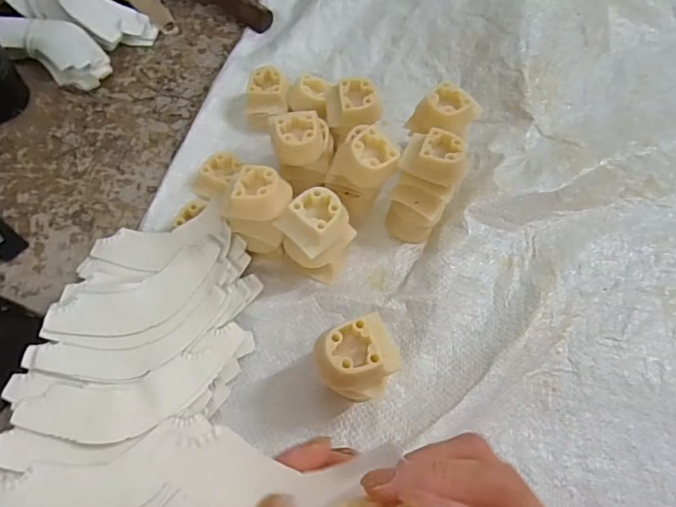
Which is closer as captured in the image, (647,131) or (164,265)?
(164,265)

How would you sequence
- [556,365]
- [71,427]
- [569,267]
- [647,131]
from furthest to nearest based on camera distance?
[647,131]
[569,267]
[556,365]
[71,427]

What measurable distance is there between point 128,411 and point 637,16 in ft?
2.052

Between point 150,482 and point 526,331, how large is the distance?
0.853ft

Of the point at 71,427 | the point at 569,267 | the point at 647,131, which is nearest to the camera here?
the point at 71,427

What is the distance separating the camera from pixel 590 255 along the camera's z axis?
37.3 centimetres

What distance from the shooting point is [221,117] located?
41.7cm

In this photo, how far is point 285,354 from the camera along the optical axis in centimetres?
32.5

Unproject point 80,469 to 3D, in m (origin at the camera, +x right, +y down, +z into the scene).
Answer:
(-0.148, 0.124, 0.270)

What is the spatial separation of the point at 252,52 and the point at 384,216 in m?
0.221

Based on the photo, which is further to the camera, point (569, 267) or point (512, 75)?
point (512, 75)

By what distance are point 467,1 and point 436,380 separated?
374mm

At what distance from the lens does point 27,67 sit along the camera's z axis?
43.7 cm

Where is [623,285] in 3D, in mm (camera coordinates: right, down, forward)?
(223, 25, 365)

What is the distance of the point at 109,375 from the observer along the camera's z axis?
29.8cm

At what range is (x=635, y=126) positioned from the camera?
43.8 cm

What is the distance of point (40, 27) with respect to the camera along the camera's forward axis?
43.4cm

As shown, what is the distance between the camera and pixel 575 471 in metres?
0.297

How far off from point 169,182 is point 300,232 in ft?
0.460

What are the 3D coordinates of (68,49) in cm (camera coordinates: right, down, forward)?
(-24.4, -18.5, 42.3)

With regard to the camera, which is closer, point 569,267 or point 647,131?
point 569,267

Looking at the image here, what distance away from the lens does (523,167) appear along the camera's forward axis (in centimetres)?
40.6

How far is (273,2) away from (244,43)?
3.03 inches
